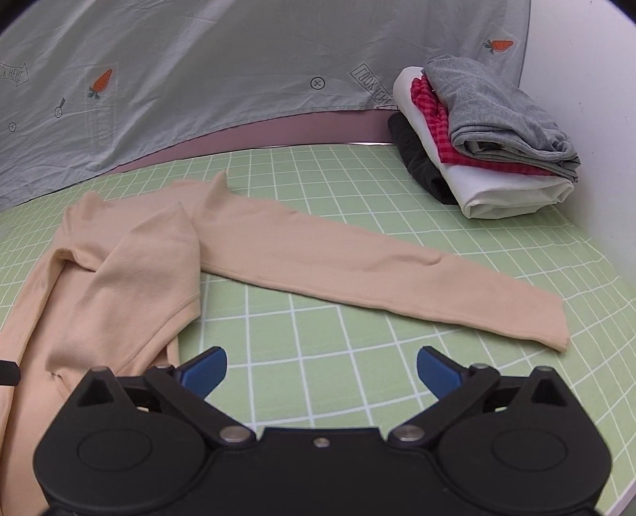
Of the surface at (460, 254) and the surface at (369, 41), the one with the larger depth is the surface at (369, 41).
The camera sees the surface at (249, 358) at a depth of 21.2 centimeters.
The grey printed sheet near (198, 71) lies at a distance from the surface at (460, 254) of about 53.8 centimeters.
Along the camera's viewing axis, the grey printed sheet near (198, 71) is 41.9 centimeters out.
